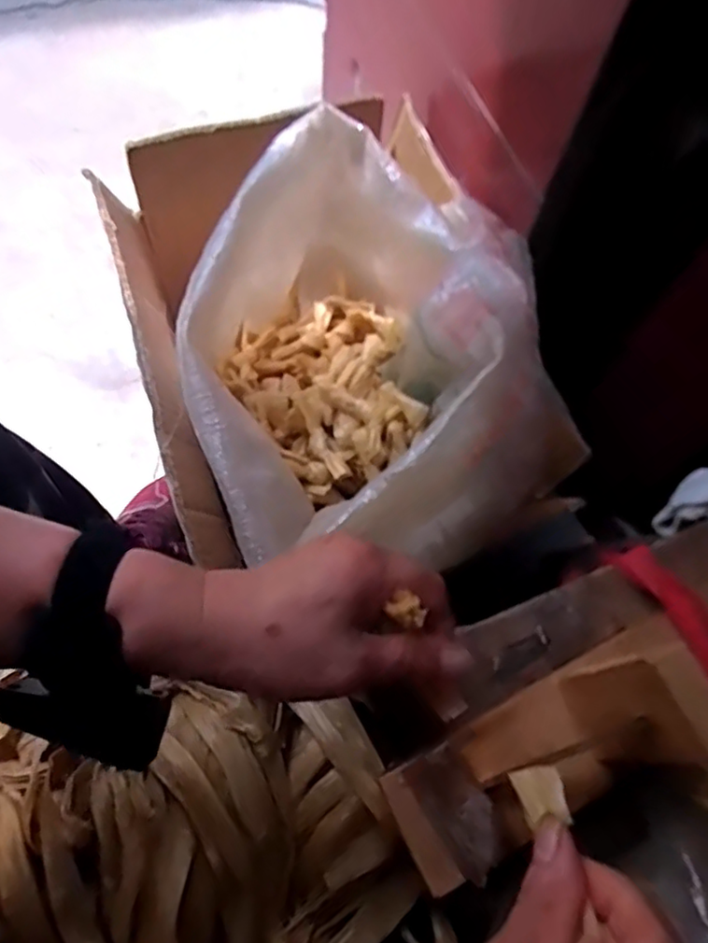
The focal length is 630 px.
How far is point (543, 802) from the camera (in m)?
0.262
